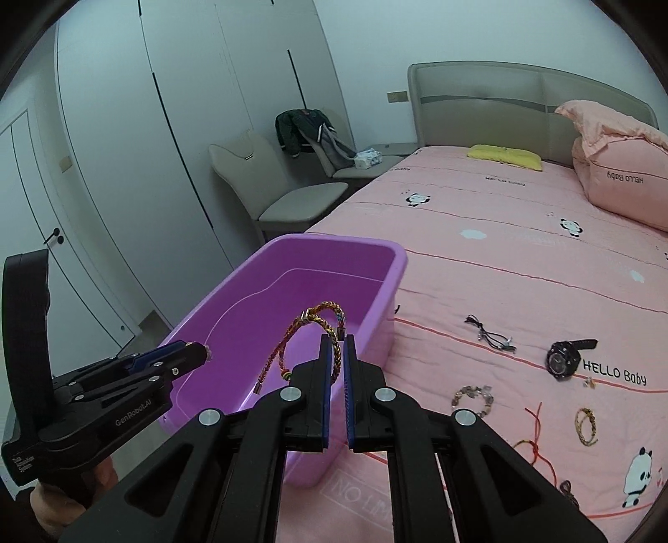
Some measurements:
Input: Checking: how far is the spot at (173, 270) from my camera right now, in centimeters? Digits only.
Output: 117.9
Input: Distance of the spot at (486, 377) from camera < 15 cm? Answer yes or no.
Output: no
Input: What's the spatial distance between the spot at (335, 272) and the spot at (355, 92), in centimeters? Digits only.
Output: 209.5
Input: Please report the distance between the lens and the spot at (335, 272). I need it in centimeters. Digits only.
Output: 44.0
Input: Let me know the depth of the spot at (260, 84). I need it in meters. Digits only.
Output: 1.222
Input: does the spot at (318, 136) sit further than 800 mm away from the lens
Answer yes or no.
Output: yes
